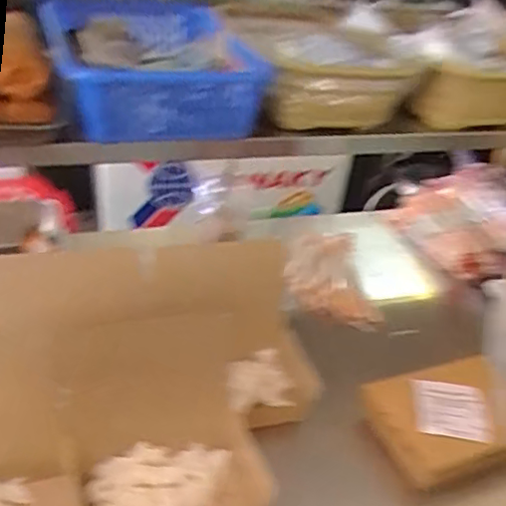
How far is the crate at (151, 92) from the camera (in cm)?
71.6
